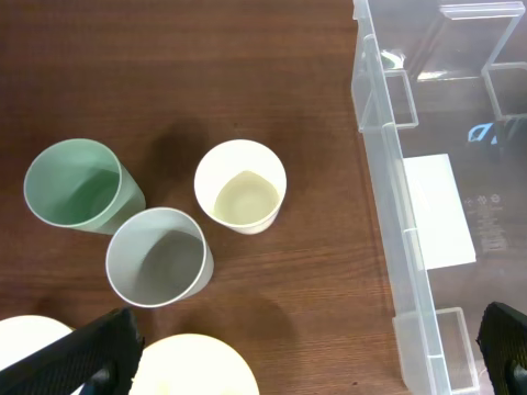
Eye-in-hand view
Check the distance from my fingertips to the grey cup at 159,258.
A. 29 centimetres B. 45 centimetres C. 68 centimetres
=> A
The gripper tips — how far from the pale green cup at 82,188?
A. 100 centimetres B. 70 centimetres C. 49 centimetres D. 34 centimetres
=> D
Do you need to move left to be aligned with the small cream round cup at 240,188?
A. Yes B. No
=> A
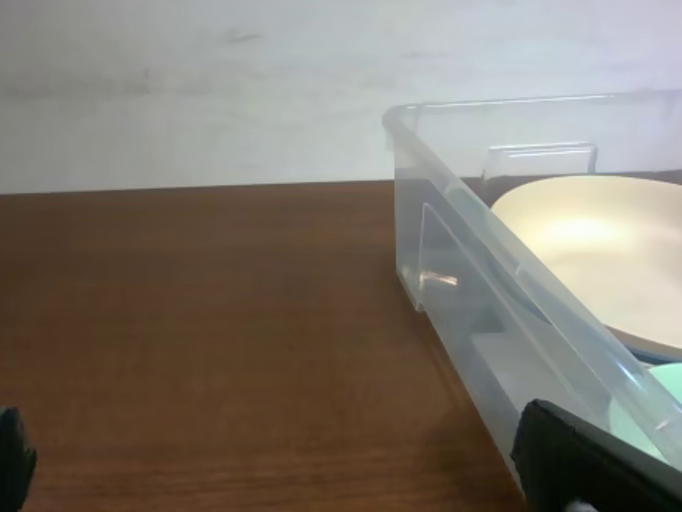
Check the distance from my fingertips to the large cream bowl at 630,258.
A. 40 centimetres B. 26 centimetres C. 60 centimetres D. 17 centimetres
=> A
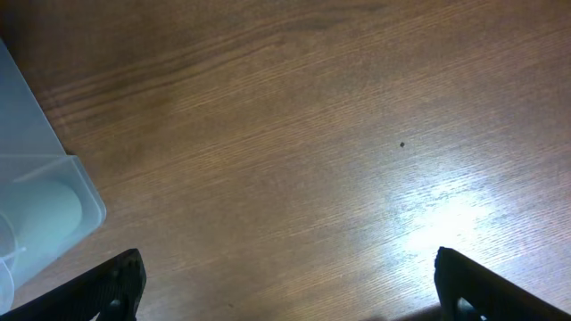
Check the distance from my fingertips to the container at 36,187.
A. 108 centimetres B. 207 centimetres C. 56 centimetres D. 29 centimetres
=> D
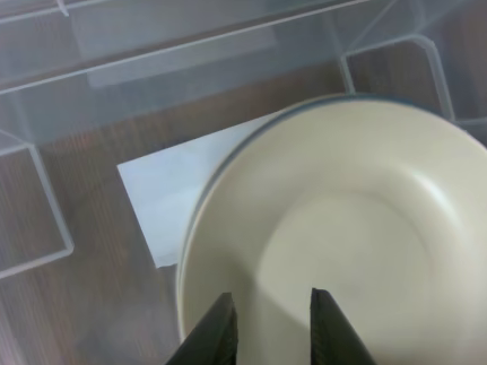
Check the distance from my fingertips to the white label.
A. 27 centimetres B. 16 centimetres C. 46 centimetres D. 79 centimetres
=> B
